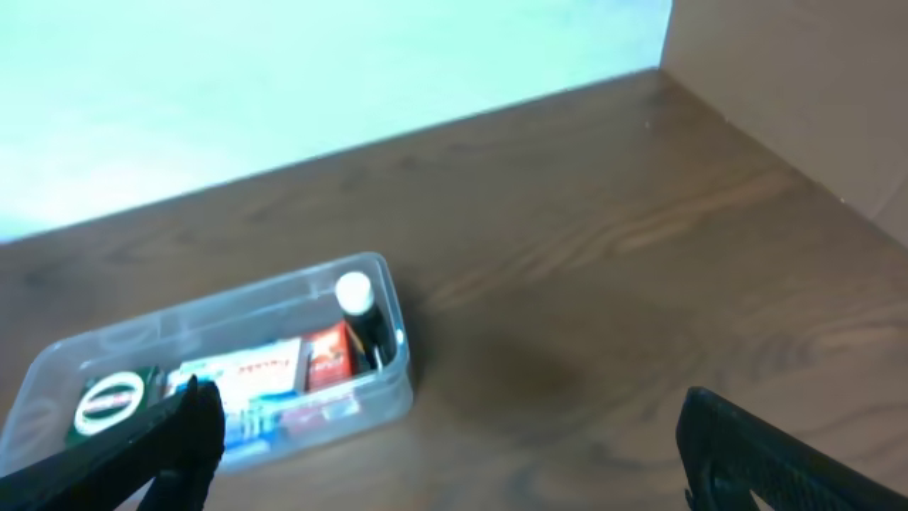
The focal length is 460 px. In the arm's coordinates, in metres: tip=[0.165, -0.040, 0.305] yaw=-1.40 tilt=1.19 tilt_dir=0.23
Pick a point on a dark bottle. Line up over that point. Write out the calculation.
Dark bottle: at (355, 293)
Spot straight below the gripper: below the image
Offset right in the image ≈ -0.109 m
Offset up in the image ≈ 0.194 m
Image right, in the arm's axes = (cos(yaw), sin(yaw)) = (cos(-1.40), sin(-1.40)) = (0.170, -0.985)
Image up, in the arm's axes = (-sin(yaw), cos(yaw)) = (0.985, 0.170)
Move = offset right × image right + offset up × image up = -0.109 × (0.170, -0.985) + 0.194 × (0.985, 0.170) = (0.173, 0.140) m
Goal = tip + move = (0.165, -0.040) + (0.173, 0.140) = (0.338, 0.100) m
Length of the move = √(0.173² + 0.140²) = 0.223 m
Already lined up (within 0.02 m)? 0.223 ≥ 0.02, so no
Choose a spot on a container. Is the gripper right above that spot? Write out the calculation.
Container: at (285, 305)
Spot straight below the gripper: below the image
Offset right in the image ≈ -0.195 m
Offset up in the image ≈ 0.222 m
Image right, in the arm's axes = (cos(yaw), sin(yaw)) = (cos(-1.40), sin(-1.40)) = (0.170, -0.985)
Image up, in the arm's axes = (-sin(yaw), cos(yaw)) = (0.985, 0.170)
Move = offset right × image right + offset up × image up = -0.195 × (0.170, -0.985) + 0.222 × (0.985, 0.170) = (0.186, 0.230) m
Goal = tip + move = (0.165, -0.040) + (0.186, 0.230) = (0.351, 0.190) m
Length of the move = √(0.186² + 0.230²) = 0.296 m
Lined up (within 0.02 m)? 0.296 ≥ 0.02, so no
